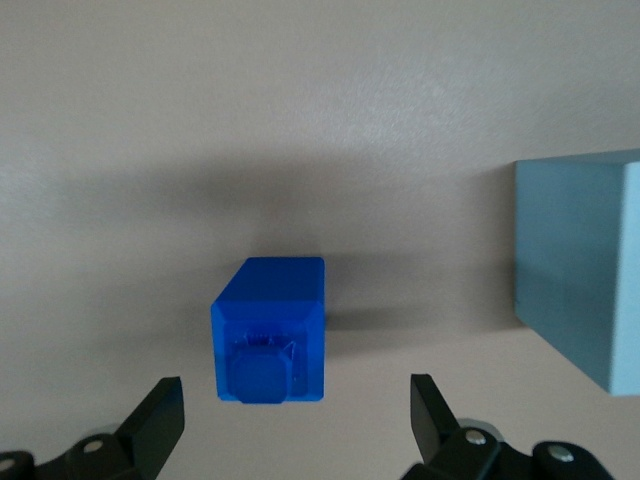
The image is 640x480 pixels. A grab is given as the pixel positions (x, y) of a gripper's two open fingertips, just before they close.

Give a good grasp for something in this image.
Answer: [[198, 334], [349, 334]]

